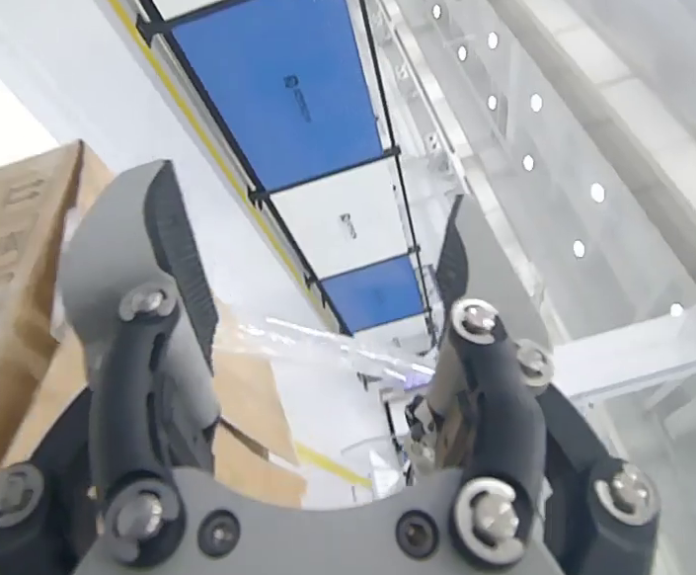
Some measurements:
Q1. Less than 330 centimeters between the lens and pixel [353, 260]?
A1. No

